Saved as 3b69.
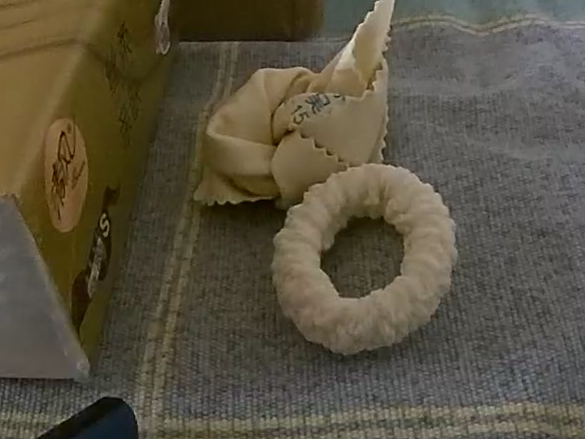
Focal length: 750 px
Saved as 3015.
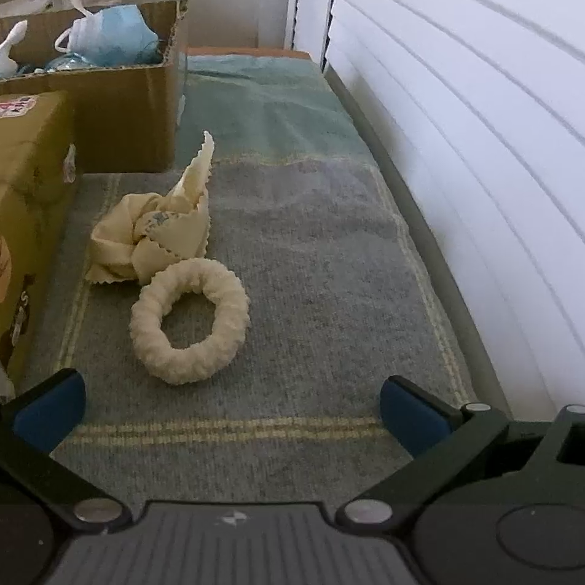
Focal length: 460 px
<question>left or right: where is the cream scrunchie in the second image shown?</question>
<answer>left</answer>
